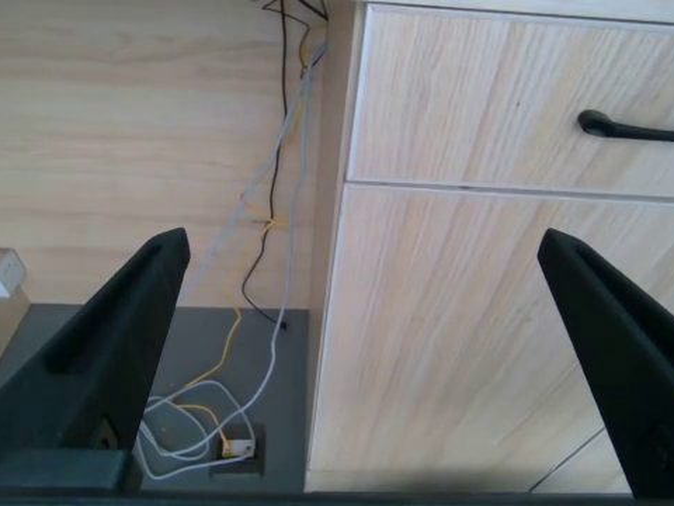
<question>depth check: the surface at (x=118, y=212) beyond the surface at (x=485, y=281)? Write 1 for yes and 0 for no.</question>
<answer>1</answer>
<question>How far away does the surface at (x=27, y=326) sit from the point where this was shot? Use a full sentence.</question>
<answer>The camera sees the surface at (x=27, y=326) at a depth of 1120 mm.</answer>
<question>Could you check which is nearer to the camera, the surface at (x=593, y=145) or the surface at (x=108, y=118)? Use a full sentence.</question>
<answer>In this photo, of the surface at (x=593, y=145) and the surface at (x=108, y=118), the one closer to the camera is the surface at (x=593, y=145).</answer>
<question>Can you tell how far the surface at (x=17, y=83) is from the camera? Use a full sentence.</question>
<answer>Seen from the camera, the surface at (x=17, y=83) lies at a depth of 788 mm.</answer>
<question>Check whether the distance from the camera to the surface at (x=377, y=182) is below 200 mm. Write 1 for yes and 0 for no.</question>
<answer>0</answer>
<question>What is the Euclidean distance between the surface at (x=377, y=182) and the surface at (x=118, y=212)? Use a full sentence.</question>
<answer>The surface at (x=377, y=182) and the surface at (x=118, y=212) are 792 mm apart.</answer>
<question>What's the spatial distance between the surface at (x=485, y=281) and the surface at (x=27, y=326)? Use a full sentence.</question>
<answer>The distance of the surface at (x=485, y=281) from the surface at (x=27, y=326) is about 1119 mm.</answer>
